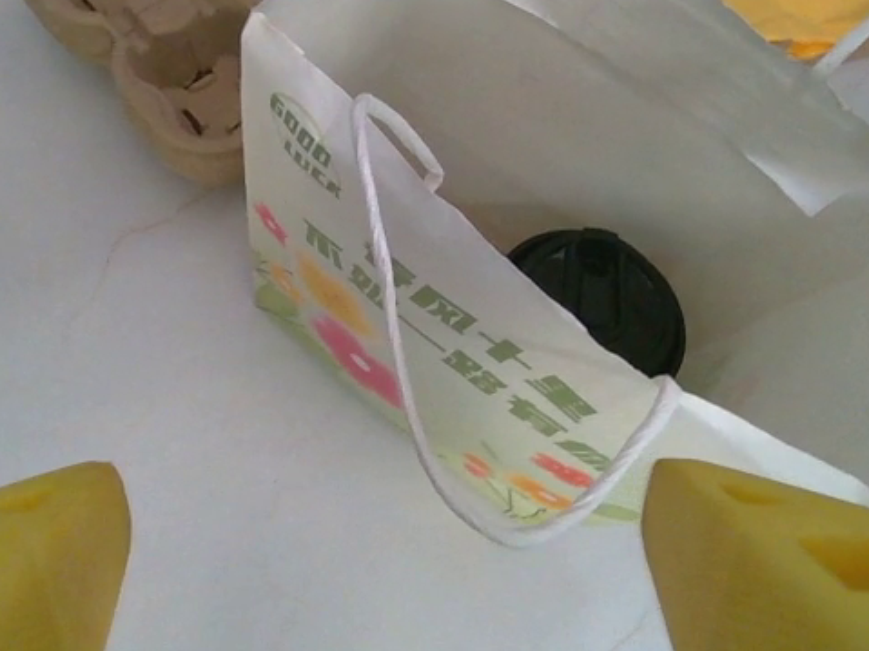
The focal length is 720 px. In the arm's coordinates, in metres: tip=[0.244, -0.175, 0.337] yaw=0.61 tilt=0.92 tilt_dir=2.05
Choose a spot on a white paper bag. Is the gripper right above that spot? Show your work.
White paper bag: at (579, 84)
Spot straight below the gripper: (282, 566)
Gap right in the picture ≈ 0.104 m
Gap up in the picture ≈ 0.176 m
Picture right, in the arm's axes = (cos(yaw), sin(yaw)) = (cos(0.61), sin(0.61)) = (0.820, 0.573)
Picture up, in the arm's axes = (-sin(yaw), cos(yaw)) = (-0.573, 0.820)
Move = gap right × picture right + gap up × picture up = 0.104 × (0.820, 0.573) + 0.176 × (-0.573, 0.820) = (-0.016, 0.204) m
Target = tip + move = (0.244, -0.175) + (-0.016, 0.204) = (0.228, 0.029) m
Distance to move = √((-0.016)² + 0.204²) = 0.205 m
Lined up (within 0.02 m)? 0.205 ≥ 0.02, so no
